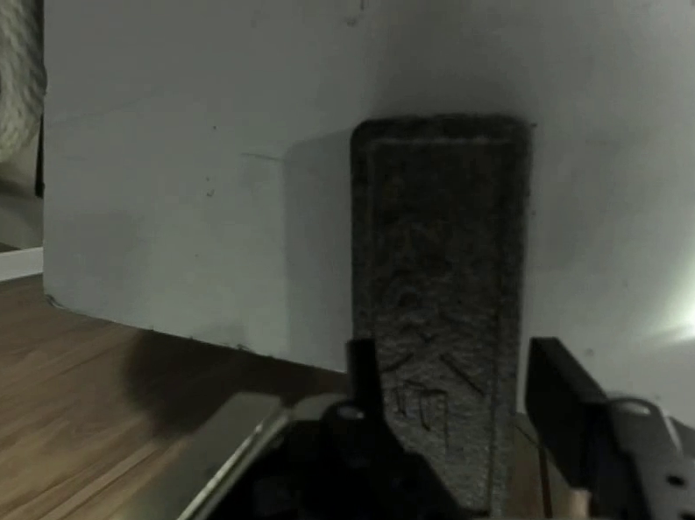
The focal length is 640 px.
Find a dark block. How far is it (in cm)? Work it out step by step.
Location: (438, 254)
Opposite edges: (352, 312), (520, 316)
Size in pixels = √((520 − 352)² + (316 − 312)²) = 168 px
True size ≈ 4.8 cm
Depth = focal length × true size ÷ size in pixels = 640 × 4.8 ÷ 168 = 18.3 cm
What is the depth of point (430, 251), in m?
0.178
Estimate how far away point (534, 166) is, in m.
0.198
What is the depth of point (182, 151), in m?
0.230
